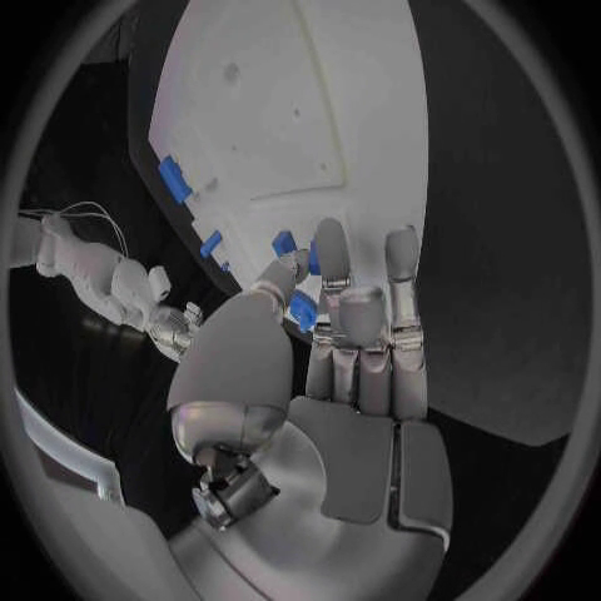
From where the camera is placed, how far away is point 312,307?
0.226 meters

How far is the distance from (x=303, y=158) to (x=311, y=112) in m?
0.027

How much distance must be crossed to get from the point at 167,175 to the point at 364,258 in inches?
11.87

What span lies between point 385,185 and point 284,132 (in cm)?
7.2

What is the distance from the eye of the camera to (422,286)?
0.430 ft

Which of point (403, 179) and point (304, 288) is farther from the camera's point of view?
point (304, 288)

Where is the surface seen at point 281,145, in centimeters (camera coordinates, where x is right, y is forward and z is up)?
(-1.6, 10.2, 8.9)

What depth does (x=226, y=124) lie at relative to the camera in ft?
0.351

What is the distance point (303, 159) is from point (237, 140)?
66 millimetres

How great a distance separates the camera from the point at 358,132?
0.078m

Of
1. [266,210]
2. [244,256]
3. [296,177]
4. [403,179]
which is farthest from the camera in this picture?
[244,256]

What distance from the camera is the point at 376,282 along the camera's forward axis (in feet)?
0.490

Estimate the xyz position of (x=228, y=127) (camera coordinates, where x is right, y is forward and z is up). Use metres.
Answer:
(-0.064, 0.108, 0.119)

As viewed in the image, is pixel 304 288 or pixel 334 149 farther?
pixel 304 288

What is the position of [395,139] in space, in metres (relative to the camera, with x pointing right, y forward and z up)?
(0.051, 0.071, 0.072)

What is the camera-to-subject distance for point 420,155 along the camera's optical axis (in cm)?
6.8

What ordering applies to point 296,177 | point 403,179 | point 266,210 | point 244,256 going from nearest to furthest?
point 403,179
point 296,177
point 266,210
point 244,256

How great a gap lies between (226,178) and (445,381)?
351mm

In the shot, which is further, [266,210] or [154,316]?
[154,316]

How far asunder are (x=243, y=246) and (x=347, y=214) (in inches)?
6.31

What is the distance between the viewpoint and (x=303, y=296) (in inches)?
8.96

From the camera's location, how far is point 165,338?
27.9cm

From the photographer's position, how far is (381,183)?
93mm
